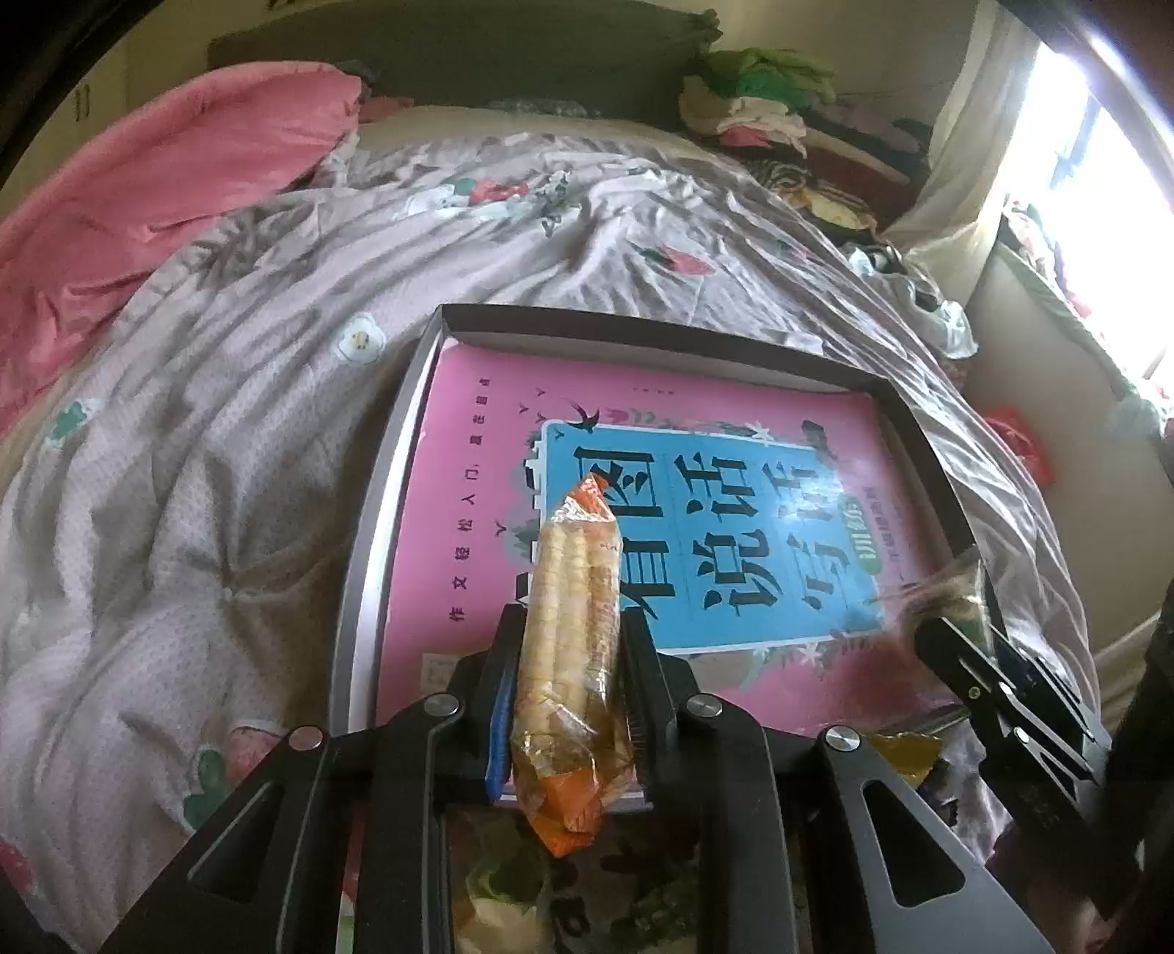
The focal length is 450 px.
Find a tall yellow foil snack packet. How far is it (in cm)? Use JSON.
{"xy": [569, 740], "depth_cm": 8.5}
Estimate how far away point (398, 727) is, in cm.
6.9
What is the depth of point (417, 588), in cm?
16.0
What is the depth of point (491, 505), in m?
0.187
